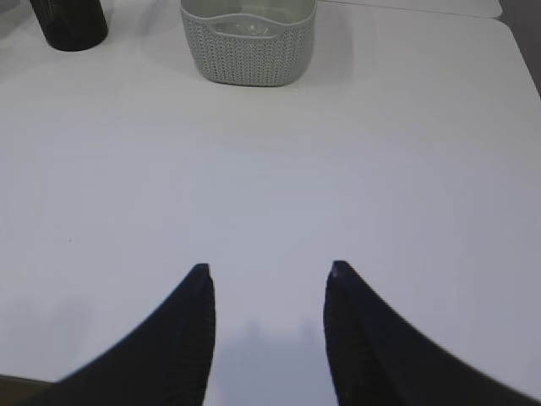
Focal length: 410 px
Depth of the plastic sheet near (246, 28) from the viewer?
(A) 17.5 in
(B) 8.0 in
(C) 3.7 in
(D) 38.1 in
A
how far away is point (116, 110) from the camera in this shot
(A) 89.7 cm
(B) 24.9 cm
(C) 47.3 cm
C
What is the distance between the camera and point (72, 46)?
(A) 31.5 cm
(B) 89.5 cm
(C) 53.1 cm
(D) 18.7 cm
C
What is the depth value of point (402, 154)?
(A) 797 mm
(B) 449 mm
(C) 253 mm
B
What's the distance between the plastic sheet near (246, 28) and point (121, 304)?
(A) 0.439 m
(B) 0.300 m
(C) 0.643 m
B
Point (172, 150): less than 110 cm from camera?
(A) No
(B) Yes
B
